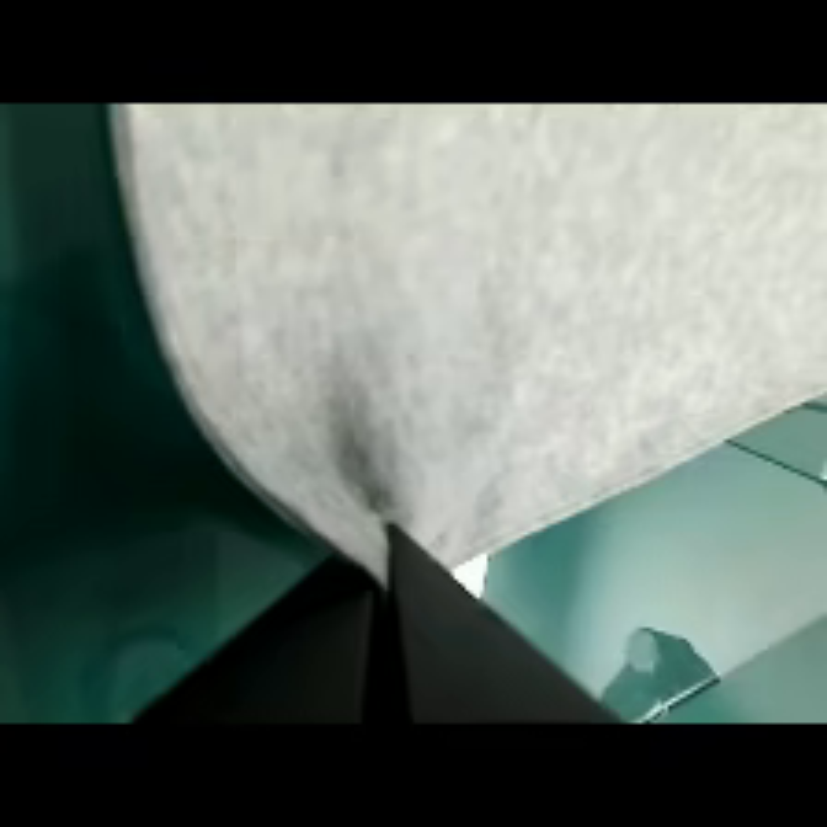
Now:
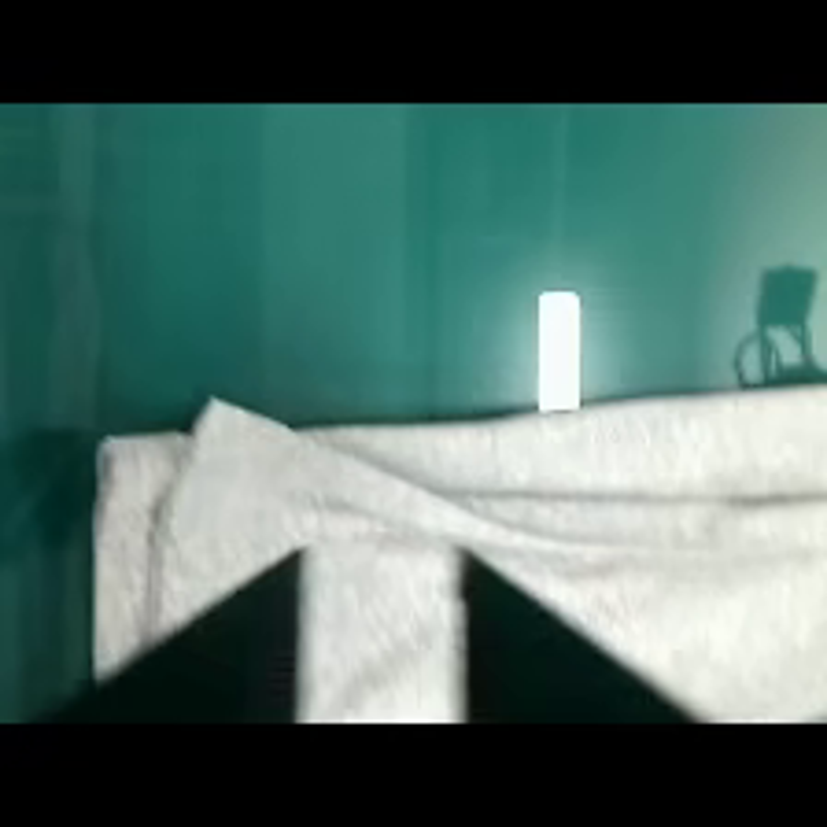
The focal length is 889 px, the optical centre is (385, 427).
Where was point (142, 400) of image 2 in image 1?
out of view
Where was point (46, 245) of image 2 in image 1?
out of view
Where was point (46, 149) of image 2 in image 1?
out of view
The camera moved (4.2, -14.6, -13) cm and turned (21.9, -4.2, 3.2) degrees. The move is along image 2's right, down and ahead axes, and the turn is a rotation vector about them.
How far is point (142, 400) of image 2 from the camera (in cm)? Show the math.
Same point in image 1: out of view, so can't triangulate
Depth ≈ 28.2 cm
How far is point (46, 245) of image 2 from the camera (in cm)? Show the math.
Same point in image 1: out of view, so can't triangulate
Depth ≈ 26.6 cm
